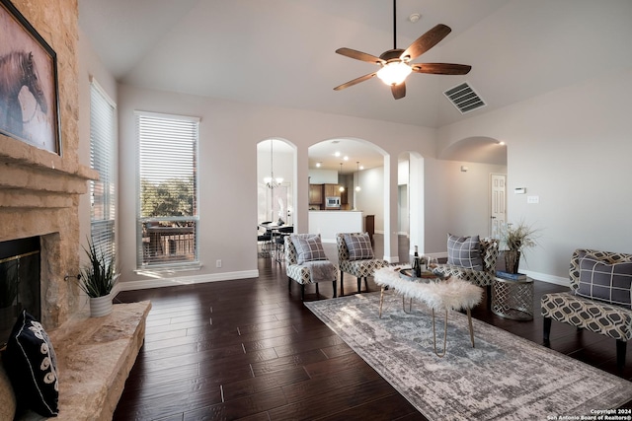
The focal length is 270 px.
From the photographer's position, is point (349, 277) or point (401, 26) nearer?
point (401, 26)

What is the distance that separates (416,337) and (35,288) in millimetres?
3262

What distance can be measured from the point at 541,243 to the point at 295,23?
5474mm

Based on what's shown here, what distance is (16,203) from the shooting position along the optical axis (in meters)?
1.67

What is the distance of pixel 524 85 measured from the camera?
4.79 meters

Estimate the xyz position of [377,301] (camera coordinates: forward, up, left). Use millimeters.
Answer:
(3785, -1252, -850)

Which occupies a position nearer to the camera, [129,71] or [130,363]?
[130,363]

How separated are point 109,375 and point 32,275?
1.12 m

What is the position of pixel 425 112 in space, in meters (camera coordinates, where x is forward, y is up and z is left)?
(6.25, 2.23, -2.48)

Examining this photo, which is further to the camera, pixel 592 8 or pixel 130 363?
pixel 592 8

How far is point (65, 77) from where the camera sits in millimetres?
2338

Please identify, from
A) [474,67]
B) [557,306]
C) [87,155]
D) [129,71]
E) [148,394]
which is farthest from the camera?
[474,67]

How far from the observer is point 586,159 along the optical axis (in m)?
4.33

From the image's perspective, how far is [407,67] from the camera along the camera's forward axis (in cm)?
265

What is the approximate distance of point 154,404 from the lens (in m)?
1.87

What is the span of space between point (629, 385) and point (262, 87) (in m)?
5.47

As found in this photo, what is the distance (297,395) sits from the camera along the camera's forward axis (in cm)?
196

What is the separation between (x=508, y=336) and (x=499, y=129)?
4381 mm

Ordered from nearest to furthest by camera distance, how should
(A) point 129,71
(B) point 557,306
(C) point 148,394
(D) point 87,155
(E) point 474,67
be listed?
(C) point 148,394 → (B) point 557,306 → (D) point 87,155 → (A) point 129,71 → (E) point 474,67

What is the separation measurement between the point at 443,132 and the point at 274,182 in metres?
5.57

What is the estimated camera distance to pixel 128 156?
4.33m

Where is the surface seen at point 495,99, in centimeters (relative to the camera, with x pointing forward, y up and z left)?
(532, 216, -347)

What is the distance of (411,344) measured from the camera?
261cm
